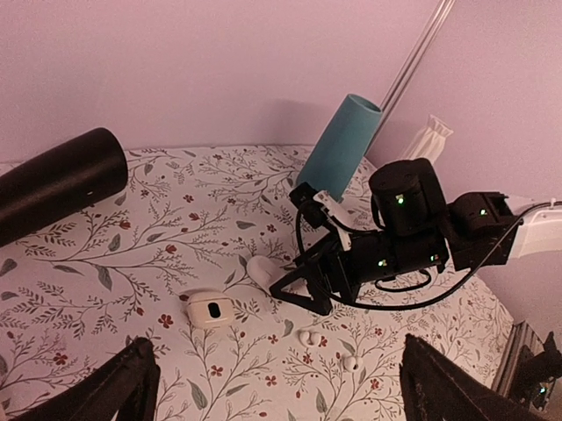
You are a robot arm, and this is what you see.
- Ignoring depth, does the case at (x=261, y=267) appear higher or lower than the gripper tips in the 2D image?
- The case at (x=261, y=267) is higher in the 2D image.
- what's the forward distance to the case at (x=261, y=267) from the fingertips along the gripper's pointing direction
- It's 25.2 cm.
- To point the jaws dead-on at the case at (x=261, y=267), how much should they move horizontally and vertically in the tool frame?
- Shift 2.4 cm left and 15.2 cm down.
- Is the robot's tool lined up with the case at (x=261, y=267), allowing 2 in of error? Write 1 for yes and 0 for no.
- 0
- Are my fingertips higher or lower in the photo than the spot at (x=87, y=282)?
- The fingertips are lower in the photo.
